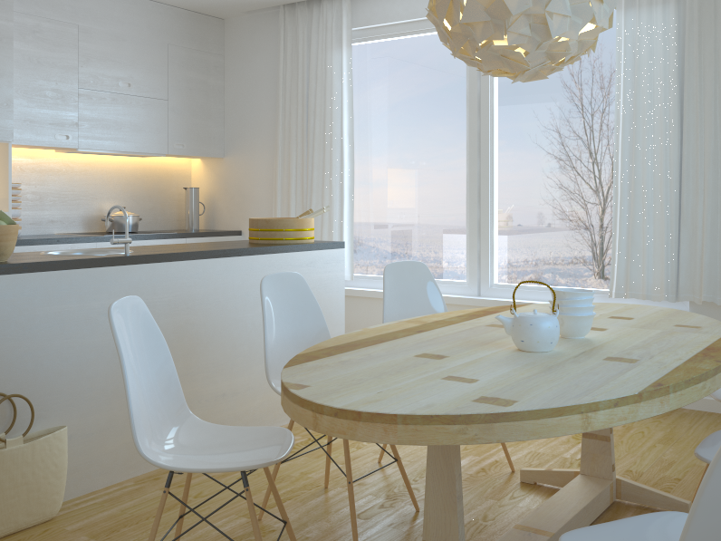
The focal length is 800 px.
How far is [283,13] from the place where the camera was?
608cm

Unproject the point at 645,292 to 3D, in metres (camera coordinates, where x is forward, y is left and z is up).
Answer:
(4.59, -1.63, -0.12)

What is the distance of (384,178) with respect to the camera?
19.1ft

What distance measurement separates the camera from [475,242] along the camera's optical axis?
5.41 m

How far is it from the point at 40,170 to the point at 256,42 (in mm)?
1942

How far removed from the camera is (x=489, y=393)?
1910mm

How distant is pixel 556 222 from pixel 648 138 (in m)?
0.82

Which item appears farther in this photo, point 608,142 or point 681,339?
point 608,142

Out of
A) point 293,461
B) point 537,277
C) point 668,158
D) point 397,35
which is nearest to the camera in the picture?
point 293,461

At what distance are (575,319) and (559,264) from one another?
2.56 meters

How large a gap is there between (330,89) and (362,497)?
11.2 feet

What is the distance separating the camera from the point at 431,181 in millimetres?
5611

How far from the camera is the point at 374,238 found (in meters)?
5.92

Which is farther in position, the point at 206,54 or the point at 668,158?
the point at 206,54

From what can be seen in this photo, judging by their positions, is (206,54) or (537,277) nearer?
(537,277)

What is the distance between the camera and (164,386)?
2495 millimetres

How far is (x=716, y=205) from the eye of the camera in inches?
173

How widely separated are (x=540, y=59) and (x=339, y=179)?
346 centimetres

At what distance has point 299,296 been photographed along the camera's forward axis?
3.26 meters

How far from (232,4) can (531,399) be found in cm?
497

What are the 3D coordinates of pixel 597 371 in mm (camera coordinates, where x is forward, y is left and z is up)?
(2160, -631, -266)

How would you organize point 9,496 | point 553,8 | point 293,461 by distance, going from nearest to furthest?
point 553,8 < point 9,496 < point 293,461

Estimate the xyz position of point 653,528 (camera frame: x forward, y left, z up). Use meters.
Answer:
(1.79, -0.64, -0.56)
